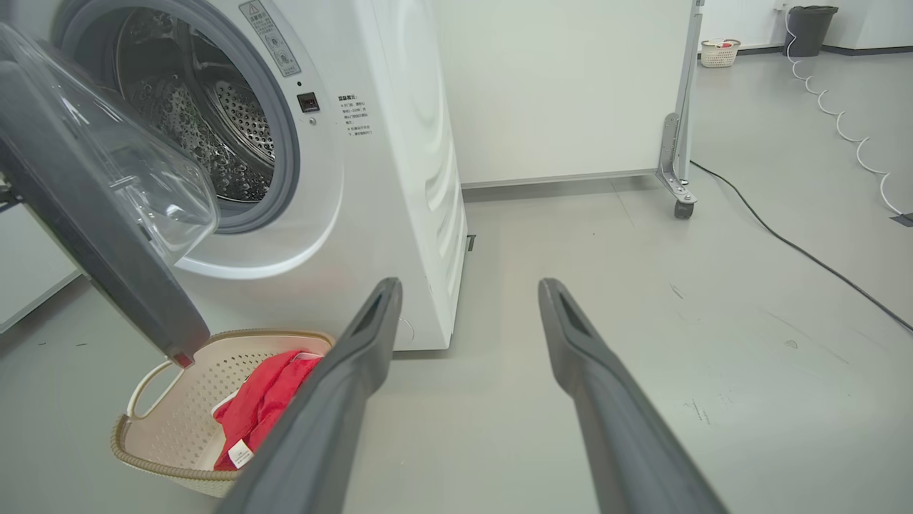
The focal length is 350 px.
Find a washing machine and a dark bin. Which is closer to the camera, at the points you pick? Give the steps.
Washing machine: pixel (287, 88), depth: about 38.6 cm
Dark bin: pixel (809, 18), depth: about 171.1 cm
Depths: 38.6 < 171.1
Closer to the camera: washing machine
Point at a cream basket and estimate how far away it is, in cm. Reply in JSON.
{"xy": [166, 440], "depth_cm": 48.0}
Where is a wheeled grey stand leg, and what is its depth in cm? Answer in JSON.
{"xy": [676, 145], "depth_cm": 89.4}
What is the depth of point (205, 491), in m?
0.42
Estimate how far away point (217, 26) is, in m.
0.35
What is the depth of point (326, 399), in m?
0.07
